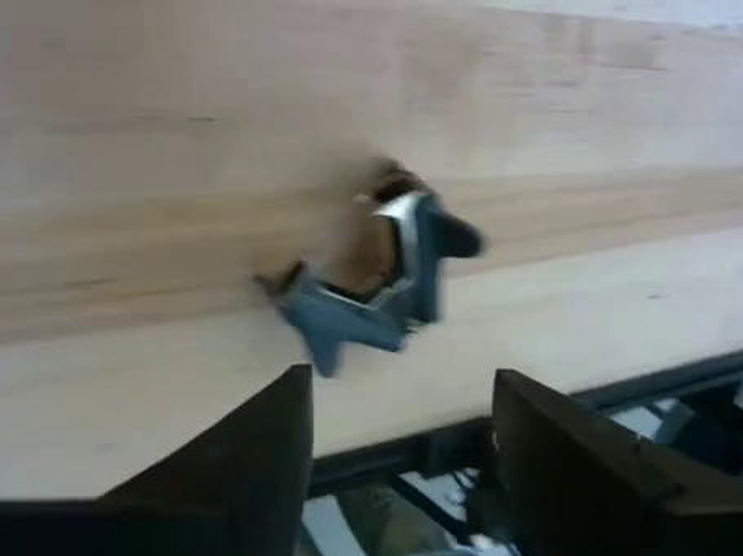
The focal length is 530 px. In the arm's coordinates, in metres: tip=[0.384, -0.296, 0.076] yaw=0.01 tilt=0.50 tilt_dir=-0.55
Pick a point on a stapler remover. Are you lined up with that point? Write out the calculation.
Stapler remover: pixel (420, 274)
Spot straight below the gripper: (326, 288)
Gap right in the picture ≈ 0.028 m
Gap up in the picture ≈ -0.001 m
Picture right, in the arm's axes = (cos(yaw), sin(yaw)) = (cos(0.01), sin(0.01)) = (1.000, 0.010)
Picture up, in the arm's axes = (-sin(yaw), cos(yaw)) = (-0.010, 1.000)
Move = gap right × picture right + gap up × picture up = 0.028 × (1.000, 0.010) + (-0.001) × (-0.010, 1.000) = (0.028, -0.001) m
Target = tip + move = (0.384, -0.296) + (0.028, -0.001) = (0.412, -0.297) m
Distance to move = √(0.028² + (-0.001)²) = 0.028 m
Lined up (within 0.02 m)? 0.028 ≥ 0.02, so no
